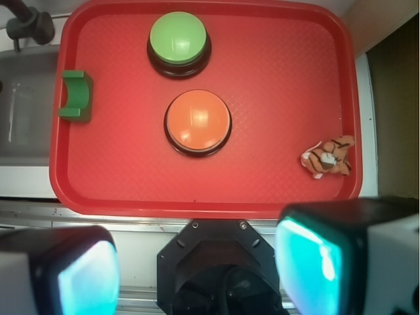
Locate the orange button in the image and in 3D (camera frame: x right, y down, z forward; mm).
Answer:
(196, 121), at (-3, -46, 254)

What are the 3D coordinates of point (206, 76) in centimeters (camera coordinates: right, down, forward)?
(0.9, -11.5, 29.3)

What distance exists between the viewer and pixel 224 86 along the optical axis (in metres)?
0.292

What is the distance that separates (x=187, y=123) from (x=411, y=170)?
11.26 inches

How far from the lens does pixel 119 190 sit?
0.281 metres

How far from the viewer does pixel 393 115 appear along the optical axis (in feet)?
0.879

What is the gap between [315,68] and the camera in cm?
29.8

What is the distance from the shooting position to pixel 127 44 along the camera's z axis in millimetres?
292

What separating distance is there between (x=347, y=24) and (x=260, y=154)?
242 millimetres

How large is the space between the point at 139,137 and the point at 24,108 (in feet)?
0.560

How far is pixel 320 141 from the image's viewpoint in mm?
289

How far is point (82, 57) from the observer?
11.43 inches

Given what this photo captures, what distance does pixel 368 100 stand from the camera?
29.8 cm

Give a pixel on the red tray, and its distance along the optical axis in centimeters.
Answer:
(276,190), 28.6 centimeters

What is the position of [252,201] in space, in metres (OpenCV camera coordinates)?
(0.070, 0.054, 0.285)

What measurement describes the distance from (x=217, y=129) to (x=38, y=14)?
291mm
